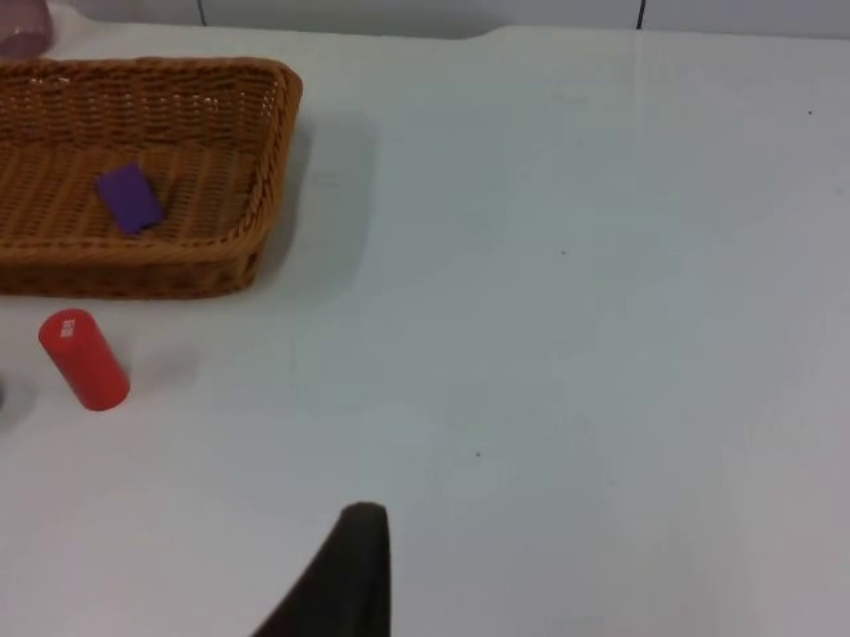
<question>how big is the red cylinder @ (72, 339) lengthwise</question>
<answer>6.3 cm.</answer>
